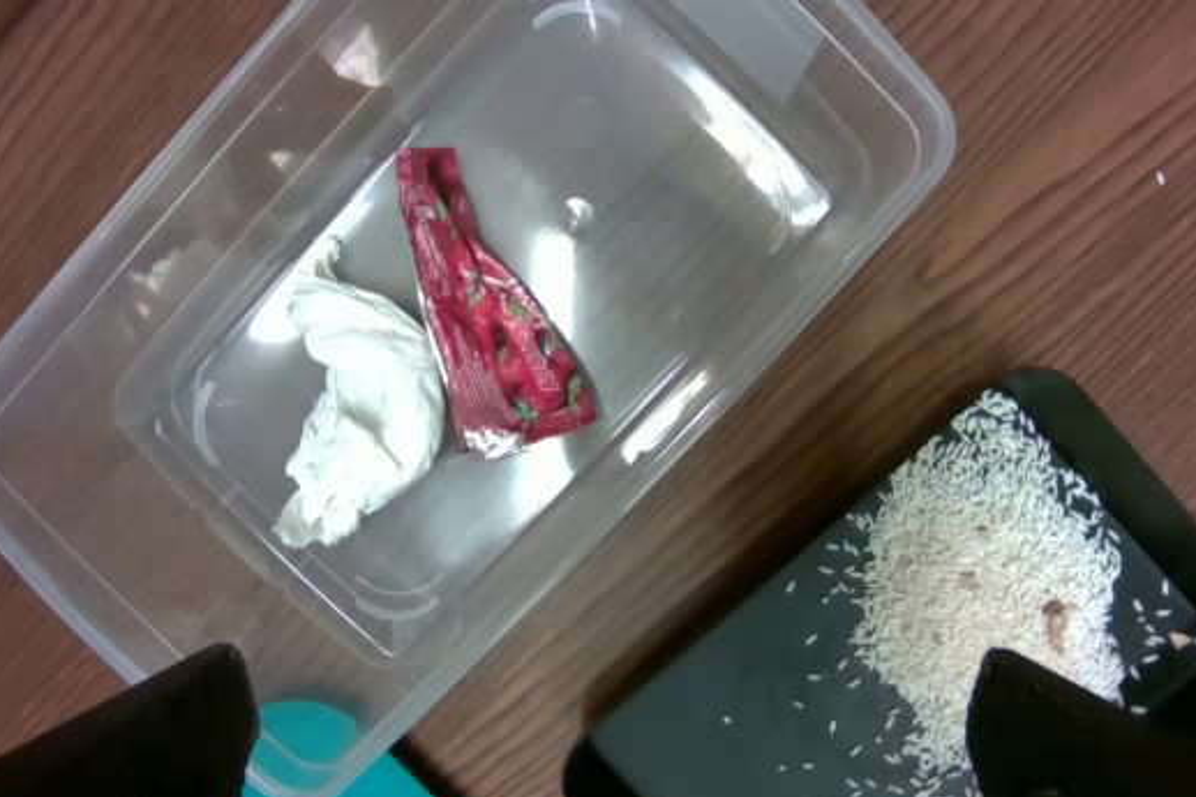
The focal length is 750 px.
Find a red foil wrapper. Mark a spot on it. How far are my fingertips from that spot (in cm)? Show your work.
Where the fingertips would meet: at (605, 687), depth ≈ 9.5 cm
Red foil wrapper: at (513, 377), depth ≈ 31.5 cm
Ahead = object depth - fingertip depth = 31.5 - 9.5 = 22.0 cm
Right of the fingertips ≈ -3.9 cm
Down from the fingertips ≈ -5.0 cm
Straight-line distance = √(ahead² + right² + down²) = √(22.0² + (-3.9)² + (-5.0)²) = 22.9 cm
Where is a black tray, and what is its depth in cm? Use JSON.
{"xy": [673, 765], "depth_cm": 35.4}
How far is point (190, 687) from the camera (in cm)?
8.2
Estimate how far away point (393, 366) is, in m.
0.300
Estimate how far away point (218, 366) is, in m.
0.344
